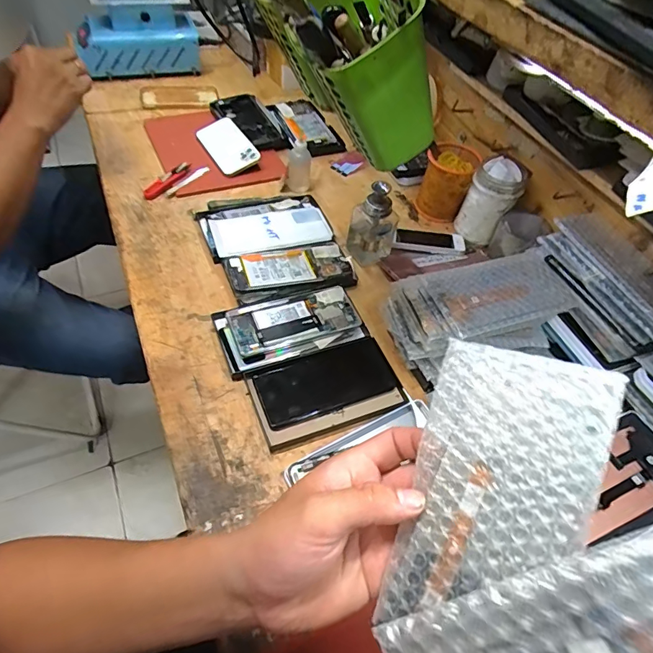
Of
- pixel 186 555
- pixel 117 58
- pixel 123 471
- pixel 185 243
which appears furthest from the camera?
pixel 123 471

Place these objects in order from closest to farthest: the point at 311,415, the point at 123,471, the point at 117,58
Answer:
the point at 311,415
the point at 117,58
the point at 123,471

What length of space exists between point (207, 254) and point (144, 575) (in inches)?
17.30

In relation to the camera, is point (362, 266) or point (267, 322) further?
point (362, 266)

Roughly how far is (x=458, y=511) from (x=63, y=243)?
3.024 ft

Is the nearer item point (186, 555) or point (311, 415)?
point (186, 555)

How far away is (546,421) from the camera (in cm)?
23.8

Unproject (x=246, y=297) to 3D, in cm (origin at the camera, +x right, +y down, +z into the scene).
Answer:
(-10.4, -3.7, 57.7)

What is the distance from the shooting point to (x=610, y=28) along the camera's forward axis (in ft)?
0.631

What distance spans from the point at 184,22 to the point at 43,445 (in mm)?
994

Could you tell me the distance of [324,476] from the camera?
0.893 ft

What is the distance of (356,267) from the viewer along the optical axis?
2.126 ft

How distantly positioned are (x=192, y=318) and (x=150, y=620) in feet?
1.166

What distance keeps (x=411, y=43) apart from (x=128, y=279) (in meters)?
0.448

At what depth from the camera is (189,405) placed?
496 millimetres

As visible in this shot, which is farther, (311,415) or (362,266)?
(362,266)

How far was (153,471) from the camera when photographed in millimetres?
1112

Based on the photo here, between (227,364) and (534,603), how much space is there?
15.87 inches

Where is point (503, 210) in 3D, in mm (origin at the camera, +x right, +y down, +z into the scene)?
(257, -168, 650)

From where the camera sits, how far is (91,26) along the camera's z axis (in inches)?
32.62

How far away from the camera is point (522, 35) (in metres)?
0.229

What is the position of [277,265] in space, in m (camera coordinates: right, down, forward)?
(-0.066, -0.083, 0.611)

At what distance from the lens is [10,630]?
294 mm
